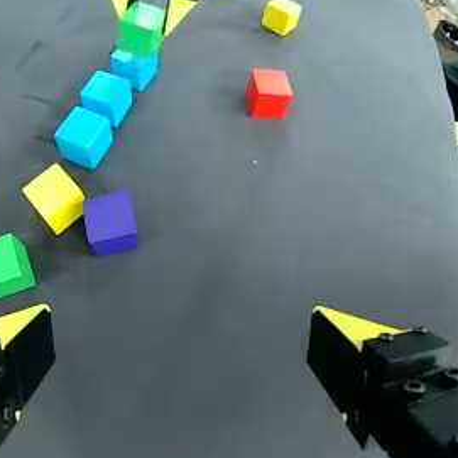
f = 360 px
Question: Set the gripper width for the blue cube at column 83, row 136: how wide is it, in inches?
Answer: 1.5 inches

